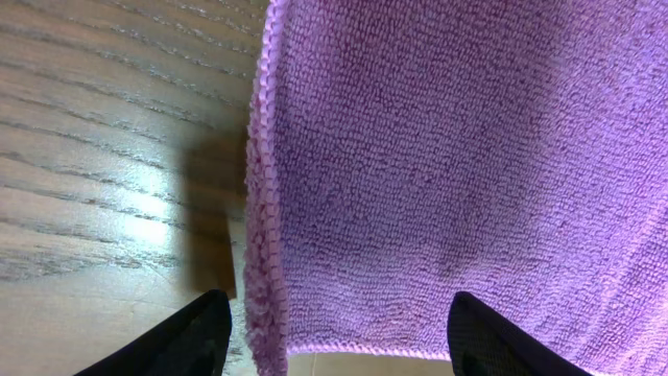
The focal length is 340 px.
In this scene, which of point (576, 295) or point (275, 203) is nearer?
point (275, 203)

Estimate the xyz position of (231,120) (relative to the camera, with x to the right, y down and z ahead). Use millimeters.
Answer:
(-27, -18, 87)

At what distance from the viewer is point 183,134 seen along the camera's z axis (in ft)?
0.283

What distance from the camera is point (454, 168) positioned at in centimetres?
9.7

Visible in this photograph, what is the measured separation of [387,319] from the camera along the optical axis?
0.350 ft

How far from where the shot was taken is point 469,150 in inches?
3.79

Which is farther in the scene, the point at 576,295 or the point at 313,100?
the point at 576,295

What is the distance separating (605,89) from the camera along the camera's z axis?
0.317ft

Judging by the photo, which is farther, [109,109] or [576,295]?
[576,295]

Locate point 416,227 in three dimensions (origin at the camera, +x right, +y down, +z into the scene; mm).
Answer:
(24, 11, 100)

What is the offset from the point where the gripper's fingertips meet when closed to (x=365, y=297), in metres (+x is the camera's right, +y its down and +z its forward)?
(0.010, 0.000, 0.009)

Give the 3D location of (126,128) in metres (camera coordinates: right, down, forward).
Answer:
(-0.052, -0.015, 0.083)

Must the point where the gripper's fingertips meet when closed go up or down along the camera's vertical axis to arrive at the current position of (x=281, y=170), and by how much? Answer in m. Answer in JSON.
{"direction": "up", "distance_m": 0.038}

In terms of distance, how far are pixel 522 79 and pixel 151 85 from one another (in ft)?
0.316

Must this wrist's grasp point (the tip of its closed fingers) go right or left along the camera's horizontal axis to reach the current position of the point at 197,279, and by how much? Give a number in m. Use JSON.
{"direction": "left", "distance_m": 0.040}

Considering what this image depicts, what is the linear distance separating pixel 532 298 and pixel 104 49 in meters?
0.143

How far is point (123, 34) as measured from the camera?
0.254 feet

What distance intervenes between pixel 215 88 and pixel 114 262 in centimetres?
5.6

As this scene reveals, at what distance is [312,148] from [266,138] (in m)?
0.012

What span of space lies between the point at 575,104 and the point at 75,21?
0.130m

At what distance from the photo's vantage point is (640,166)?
106mm

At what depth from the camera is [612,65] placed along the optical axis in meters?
0.095

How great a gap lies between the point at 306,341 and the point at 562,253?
0.088 meters

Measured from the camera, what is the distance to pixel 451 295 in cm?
10.8

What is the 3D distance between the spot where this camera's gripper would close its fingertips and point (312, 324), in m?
0.013
